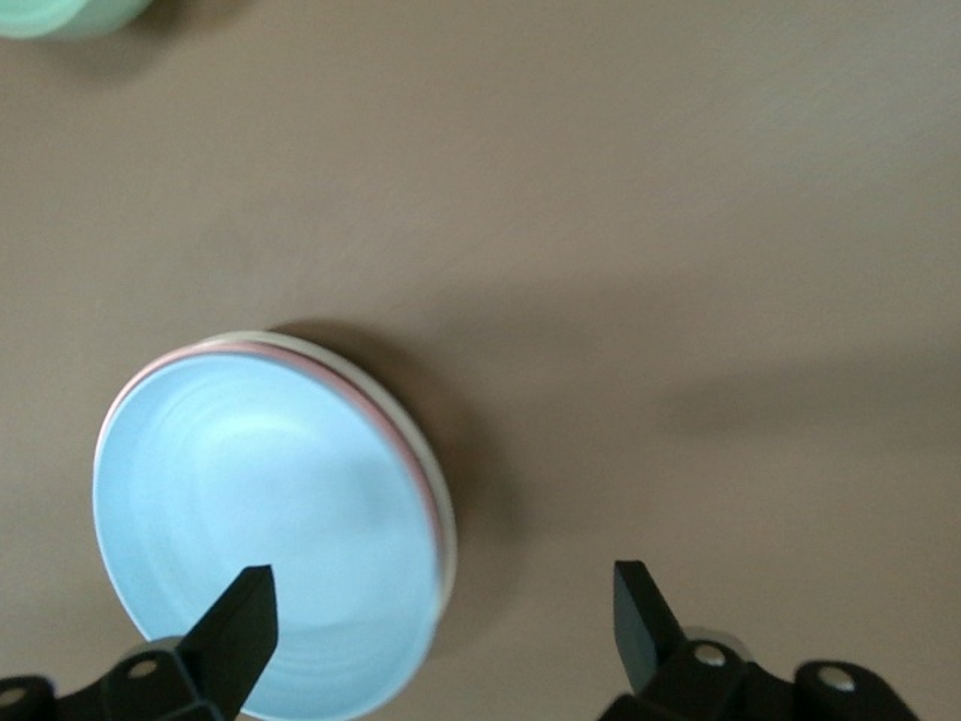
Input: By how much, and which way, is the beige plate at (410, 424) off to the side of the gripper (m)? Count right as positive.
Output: -0.023
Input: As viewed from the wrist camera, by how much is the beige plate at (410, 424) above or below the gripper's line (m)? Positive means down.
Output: -0.018
